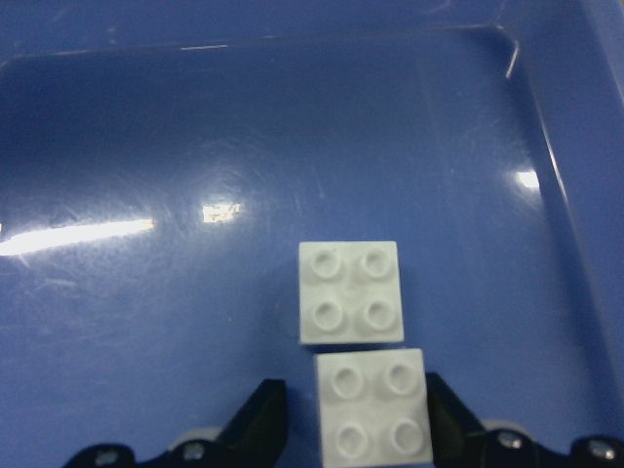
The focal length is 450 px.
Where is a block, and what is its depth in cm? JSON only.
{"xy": [349, 287], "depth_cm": 14.2}
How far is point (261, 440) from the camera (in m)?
0.129
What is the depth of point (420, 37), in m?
0.195
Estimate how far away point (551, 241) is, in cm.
17.1
